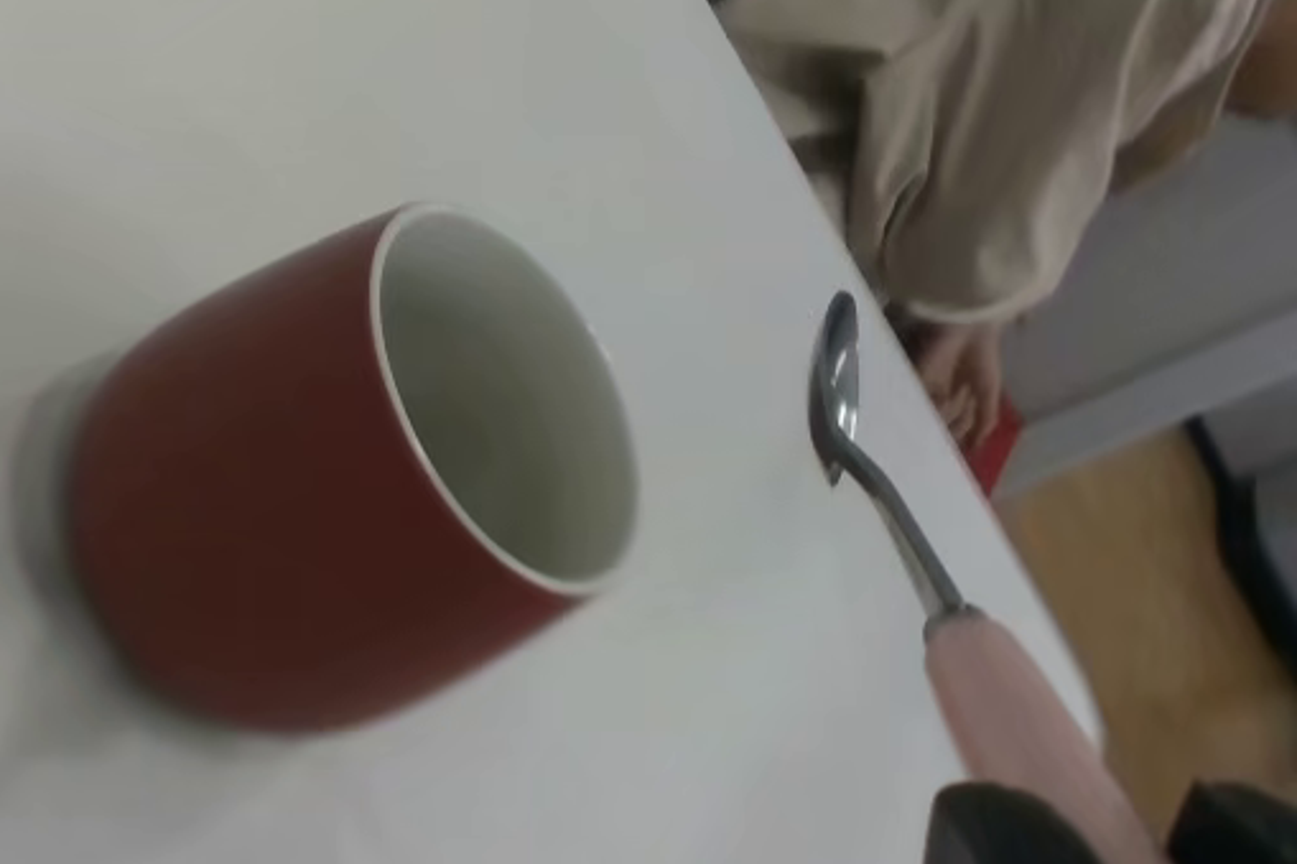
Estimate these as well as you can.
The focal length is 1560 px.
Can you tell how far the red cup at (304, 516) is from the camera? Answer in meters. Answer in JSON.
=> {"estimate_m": 0.270}
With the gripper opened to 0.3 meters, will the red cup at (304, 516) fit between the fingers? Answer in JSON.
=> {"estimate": true}
